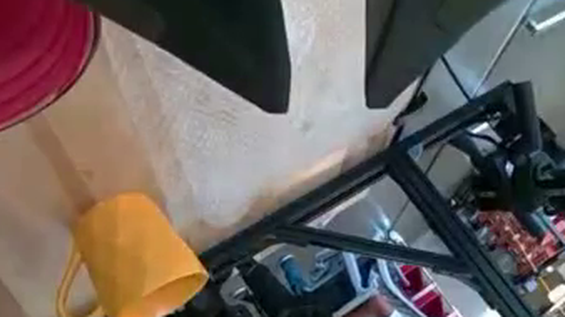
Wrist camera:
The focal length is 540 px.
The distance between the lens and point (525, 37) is 325.2 cm.
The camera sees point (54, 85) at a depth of 21.5 cm.
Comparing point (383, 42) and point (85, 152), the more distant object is point (85, 152).
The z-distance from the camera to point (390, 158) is 84.7 cm.
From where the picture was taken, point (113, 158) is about 45.5 cm away.
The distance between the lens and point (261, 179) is 66.6 cm.
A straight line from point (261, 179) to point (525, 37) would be 312.3 cm long.
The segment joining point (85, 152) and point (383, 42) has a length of 39.1 cm.
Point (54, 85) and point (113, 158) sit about 24.7 cm from each other.
